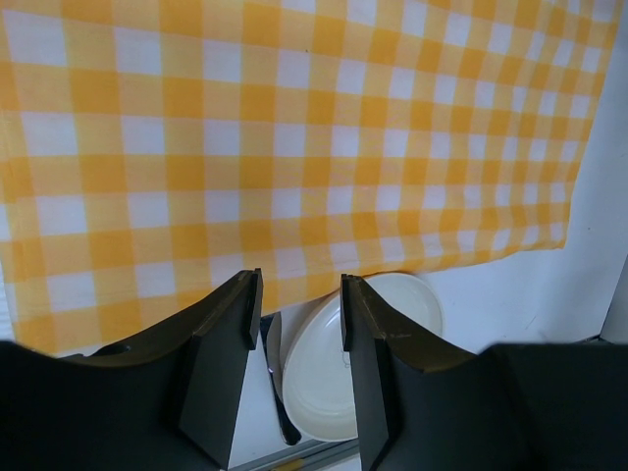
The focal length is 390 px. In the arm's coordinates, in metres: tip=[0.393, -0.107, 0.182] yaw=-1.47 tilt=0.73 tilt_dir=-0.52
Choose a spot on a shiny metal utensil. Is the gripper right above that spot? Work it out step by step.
Shiny metal utensil: pixel (271, 323)
Spot straight below the gripper: (205, 202)
Gap right in the image ≈ 0.053 m
Gap up in the image ≈ -0.121 m
Image right, in the arm's axes = (cos(yaw), sin(yaw)) = (cos(-1.47), sin(-1.47)) = (0.101, -0.995)
Image up, in the arm's axes = (-sin(yaw), cos(yaw)) = (0.995, 0.101)
Move = gap right * image right + gap up * image up = 0.053 * (0.101, -0.995) + (-0.121) * (0.995, 0.101) = (-0.115, -0.065) m
New position = tip + move = (0.393, -0.107) + (-0.115, -0.065) = (0.278, -0.172) m
Length of the move = sqrt((-0.115)^2 + (-0.065)^2) = 0.132 m
Lined up (within 0.02 m)? 0.132 >= 0.02, so no
